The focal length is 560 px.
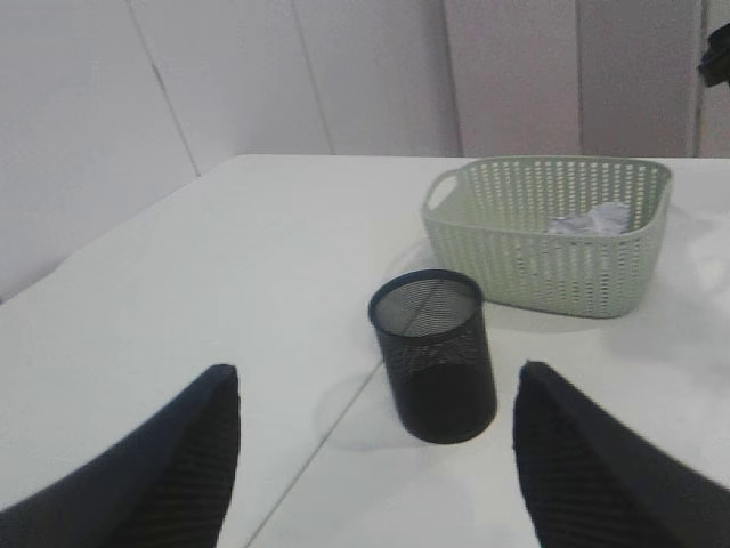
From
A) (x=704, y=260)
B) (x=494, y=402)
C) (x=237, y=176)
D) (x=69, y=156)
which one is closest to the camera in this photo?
(x=494, y=402)

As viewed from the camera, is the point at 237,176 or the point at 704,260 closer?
the point at 704,260

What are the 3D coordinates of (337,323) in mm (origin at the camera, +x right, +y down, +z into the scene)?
(-29, 70, 570)

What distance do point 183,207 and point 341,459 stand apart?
62.3cm

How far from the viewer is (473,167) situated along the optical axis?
0.617m

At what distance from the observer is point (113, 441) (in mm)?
494

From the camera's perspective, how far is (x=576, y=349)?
1.545 feet

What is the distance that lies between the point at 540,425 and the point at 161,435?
0.065 m

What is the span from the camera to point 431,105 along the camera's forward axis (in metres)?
1.748

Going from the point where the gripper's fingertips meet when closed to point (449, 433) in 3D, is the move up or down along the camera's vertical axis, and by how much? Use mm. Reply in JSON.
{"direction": "down", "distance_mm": 98}

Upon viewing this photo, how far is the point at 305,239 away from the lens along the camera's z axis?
29.26 inches

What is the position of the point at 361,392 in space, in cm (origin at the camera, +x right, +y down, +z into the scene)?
(-0.4, 11.7, 48.0)

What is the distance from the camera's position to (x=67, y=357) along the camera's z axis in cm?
61.9

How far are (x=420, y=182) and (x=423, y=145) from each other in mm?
962

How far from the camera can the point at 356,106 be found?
4.630ft

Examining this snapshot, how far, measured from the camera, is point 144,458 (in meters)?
0.082

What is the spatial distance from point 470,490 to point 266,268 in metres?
0.397

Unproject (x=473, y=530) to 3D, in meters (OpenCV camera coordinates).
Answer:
(0.068, 0.173, 0.357)

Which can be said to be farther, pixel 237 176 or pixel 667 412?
pixel 237 176

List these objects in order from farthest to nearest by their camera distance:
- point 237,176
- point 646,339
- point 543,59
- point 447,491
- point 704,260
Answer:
point 543,59, point 237,176, point 704,260, point 646,339, point 447,491

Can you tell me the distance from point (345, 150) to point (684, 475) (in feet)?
4.470

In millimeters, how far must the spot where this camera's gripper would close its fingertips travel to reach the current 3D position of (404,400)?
298

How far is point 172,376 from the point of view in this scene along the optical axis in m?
0.553

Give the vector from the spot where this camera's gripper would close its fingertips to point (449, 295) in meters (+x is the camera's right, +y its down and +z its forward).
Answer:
(0.062, -0.001, 0.304)

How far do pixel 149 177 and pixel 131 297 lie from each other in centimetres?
31.8

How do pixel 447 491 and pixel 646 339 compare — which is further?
pixel 646 339

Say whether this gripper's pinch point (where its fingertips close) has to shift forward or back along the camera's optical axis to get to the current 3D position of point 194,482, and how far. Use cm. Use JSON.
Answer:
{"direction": "back", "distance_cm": 2.6}
